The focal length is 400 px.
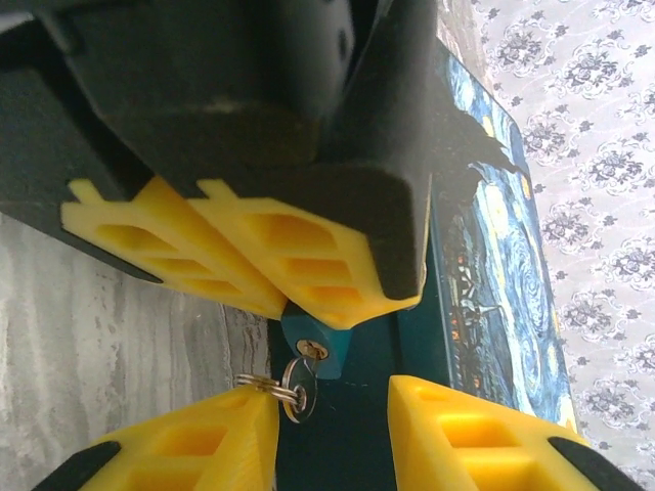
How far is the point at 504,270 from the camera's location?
0.151 m

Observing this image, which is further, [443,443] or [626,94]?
[626,94]

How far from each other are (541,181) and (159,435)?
51.3 centimetres

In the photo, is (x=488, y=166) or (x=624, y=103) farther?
(x=624, y=103)

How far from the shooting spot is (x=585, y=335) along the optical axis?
48.2cm

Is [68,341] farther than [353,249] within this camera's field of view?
Yes

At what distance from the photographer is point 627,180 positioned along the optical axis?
1.415 ft

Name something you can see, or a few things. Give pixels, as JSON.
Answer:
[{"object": "key", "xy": [301, 387]}]

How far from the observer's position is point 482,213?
0.474 ft

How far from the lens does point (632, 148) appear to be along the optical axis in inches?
16.67

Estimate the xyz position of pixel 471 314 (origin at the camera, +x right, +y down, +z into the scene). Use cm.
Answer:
(4.3, 2.1, 12.1)

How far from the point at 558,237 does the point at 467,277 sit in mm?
428

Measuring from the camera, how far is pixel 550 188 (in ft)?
1.562

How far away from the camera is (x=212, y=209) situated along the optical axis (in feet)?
0.153

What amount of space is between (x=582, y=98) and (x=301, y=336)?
0.489 m

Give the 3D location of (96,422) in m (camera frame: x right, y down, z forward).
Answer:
(-0.062, 0.047, 0.105)

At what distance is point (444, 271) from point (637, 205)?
44.1 cm

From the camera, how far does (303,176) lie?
38mm
